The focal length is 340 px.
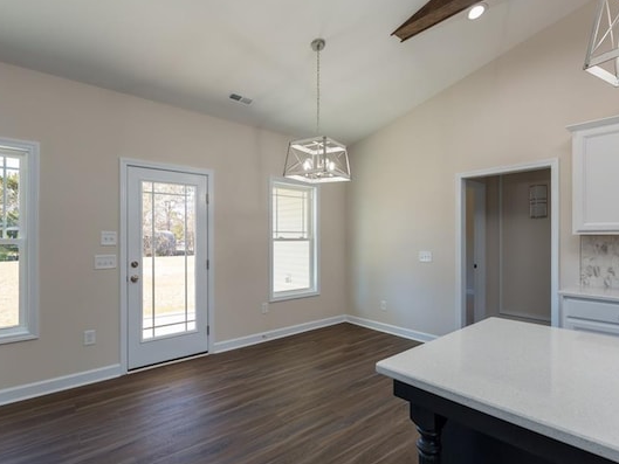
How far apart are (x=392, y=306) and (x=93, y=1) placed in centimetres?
451

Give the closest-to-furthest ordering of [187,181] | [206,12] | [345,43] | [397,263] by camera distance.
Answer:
[206,12]
[345,43]
[187,181]
[397,263]

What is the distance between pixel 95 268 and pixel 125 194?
774mm

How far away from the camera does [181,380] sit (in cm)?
335

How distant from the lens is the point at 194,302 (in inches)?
158

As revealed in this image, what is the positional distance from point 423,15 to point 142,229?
3406 millimetres

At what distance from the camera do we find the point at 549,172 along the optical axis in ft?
15.2

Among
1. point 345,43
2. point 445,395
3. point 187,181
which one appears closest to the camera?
point 445,395

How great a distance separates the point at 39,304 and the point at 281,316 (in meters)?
2.66

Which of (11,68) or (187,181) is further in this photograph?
(187,181)

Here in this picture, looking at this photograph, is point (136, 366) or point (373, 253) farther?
point (373, 253)

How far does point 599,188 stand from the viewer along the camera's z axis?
110 inches

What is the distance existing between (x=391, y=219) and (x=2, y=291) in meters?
4.28

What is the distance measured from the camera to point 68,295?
3216 millimetres

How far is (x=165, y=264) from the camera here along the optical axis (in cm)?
381

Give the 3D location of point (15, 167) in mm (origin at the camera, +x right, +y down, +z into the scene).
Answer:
(-2539, -557, 3073)

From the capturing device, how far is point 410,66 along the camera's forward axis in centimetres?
378

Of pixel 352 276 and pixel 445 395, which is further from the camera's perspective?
pixel 352 276

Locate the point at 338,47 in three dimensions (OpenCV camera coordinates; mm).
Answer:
(287, -1782, 3312)

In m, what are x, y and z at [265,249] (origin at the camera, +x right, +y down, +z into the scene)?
(-0.59, 0.24, 4.63)

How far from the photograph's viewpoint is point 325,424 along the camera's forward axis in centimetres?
255

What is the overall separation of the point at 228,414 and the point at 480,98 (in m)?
4.18

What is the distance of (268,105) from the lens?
4116mm
